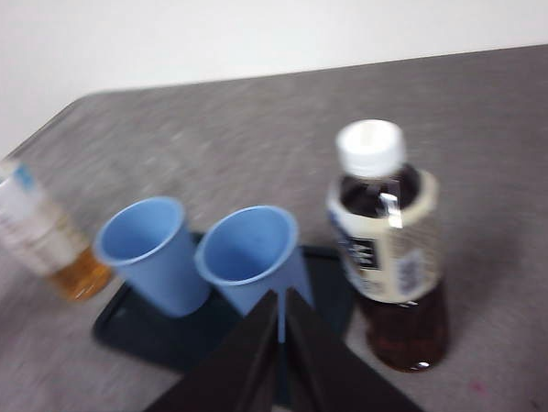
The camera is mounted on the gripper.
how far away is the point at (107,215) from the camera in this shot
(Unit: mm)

607 mm

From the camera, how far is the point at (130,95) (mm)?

924 mm

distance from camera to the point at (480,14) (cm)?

60.2 cm

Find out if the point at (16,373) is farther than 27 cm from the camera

yes

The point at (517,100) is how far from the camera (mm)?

528 mm

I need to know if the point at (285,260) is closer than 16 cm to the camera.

no

